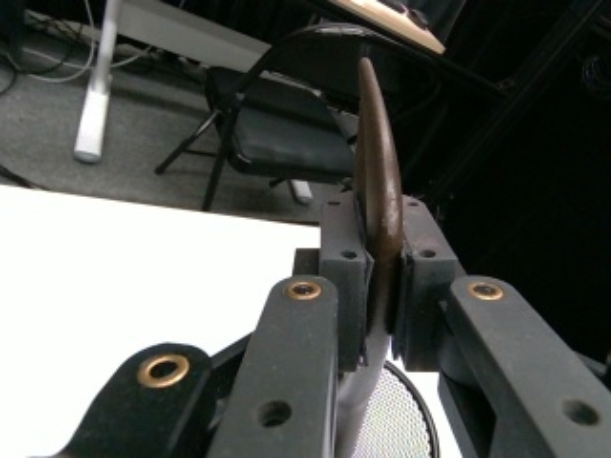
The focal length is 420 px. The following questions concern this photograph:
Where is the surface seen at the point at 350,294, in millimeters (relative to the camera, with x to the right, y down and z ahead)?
(9, 13, 83)

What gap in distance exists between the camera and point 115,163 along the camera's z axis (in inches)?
52.61

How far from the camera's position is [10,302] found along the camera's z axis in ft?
0.921

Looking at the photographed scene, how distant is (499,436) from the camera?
0.180 ft

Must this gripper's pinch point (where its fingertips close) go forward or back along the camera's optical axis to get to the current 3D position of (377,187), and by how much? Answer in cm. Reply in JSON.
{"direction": "back", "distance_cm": 2.2}

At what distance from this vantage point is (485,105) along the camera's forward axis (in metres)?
1.274

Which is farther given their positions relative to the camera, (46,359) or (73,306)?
(73,306)

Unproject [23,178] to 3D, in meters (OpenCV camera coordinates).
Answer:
(-0.738, -0.134, 1.154)

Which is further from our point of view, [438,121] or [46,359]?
[438,121]

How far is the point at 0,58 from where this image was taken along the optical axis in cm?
144.7

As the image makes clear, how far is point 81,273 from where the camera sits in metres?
0.316

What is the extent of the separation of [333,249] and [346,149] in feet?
3.631

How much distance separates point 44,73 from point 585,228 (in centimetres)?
178.8

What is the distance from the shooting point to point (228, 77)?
112.9 cm

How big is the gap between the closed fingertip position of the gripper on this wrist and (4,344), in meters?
0.259

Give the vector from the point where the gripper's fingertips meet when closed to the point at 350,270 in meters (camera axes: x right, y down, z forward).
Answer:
(-0.011, 0.006, -0.028)

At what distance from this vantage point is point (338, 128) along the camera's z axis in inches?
48.89

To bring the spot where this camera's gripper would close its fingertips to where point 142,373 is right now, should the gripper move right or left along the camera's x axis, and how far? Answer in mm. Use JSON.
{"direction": "left", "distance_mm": 42}

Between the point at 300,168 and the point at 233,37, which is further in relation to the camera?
the point at 233,37

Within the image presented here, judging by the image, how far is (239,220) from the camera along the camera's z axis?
1.512 feet

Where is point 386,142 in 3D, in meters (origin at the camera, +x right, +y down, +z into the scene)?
(0.019, -0.020, 0.094)

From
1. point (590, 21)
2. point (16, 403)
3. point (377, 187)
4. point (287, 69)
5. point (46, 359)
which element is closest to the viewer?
point (377, 187)

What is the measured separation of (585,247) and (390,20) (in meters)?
0.827

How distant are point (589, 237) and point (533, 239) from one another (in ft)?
0.526

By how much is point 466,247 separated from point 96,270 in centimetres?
130.6

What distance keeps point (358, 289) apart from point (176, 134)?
1615mm

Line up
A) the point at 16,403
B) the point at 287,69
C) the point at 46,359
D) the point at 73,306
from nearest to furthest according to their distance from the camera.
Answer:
the point at 16,403 < the point at 46,359 < the point at 73,306 < the point at 287,69
